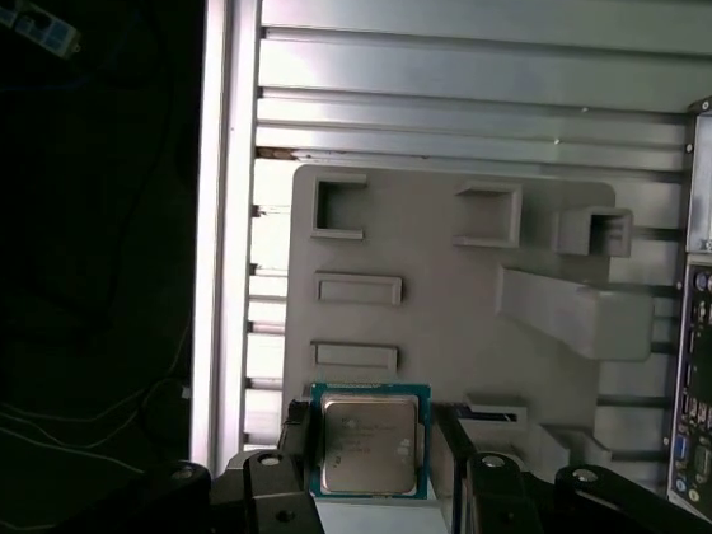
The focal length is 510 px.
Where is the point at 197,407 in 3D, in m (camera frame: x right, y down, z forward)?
(-0.110, 0.098, 0.348)

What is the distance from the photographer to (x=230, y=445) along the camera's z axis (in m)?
0.353

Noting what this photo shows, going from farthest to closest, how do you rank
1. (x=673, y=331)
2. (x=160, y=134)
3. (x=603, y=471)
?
(x=160, y=134), (x=673, y=331), (x=603, y=471)

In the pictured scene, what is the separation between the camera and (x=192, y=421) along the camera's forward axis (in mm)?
349

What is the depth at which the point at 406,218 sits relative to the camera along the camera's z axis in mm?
337

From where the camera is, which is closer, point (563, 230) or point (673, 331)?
point (563, 230)

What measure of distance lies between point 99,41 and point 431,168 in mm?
1103

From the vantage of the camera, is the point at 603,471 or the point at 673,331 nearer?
the point at 603,471

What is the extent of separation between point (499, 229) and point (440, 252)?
0.134 ft

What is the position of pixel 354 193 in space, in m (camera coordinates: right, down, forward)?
(-0.001, -0.049, 0.336)

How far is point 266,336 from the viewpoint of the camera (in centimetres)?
34.9

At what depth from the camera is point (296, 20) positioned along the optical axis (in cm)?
33.4

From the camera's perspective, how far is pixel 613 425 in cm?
35.9

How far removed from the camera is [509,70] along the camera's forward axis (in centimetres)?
33.9

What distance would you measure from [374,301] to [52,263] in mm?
1109

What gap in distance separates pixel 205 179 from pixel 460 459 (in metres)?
0.274

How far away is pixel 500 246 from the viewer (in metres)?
0.301

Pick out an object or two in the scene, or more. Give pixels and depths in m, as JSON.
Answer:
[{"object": "grey fixture plate", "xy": [453, 281], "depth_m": 0.341}, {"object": "cpu", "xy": [369, 445], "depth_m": 0.155}]
